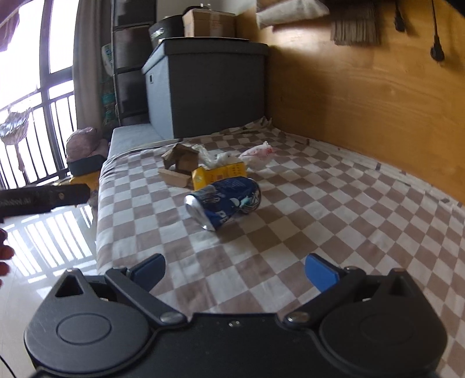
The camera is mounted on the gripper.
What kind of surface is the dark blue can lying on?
The can is lying on a checked cloth.
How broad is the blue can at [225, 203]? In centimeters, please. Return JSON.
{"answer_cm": 5.8}
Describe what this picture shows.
A robot gripper with blue-tipped black fingers faces a checked cloth surface holding a few small items, with a dark cabinet and a wooden panel behind.
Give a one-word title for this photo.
Gripper
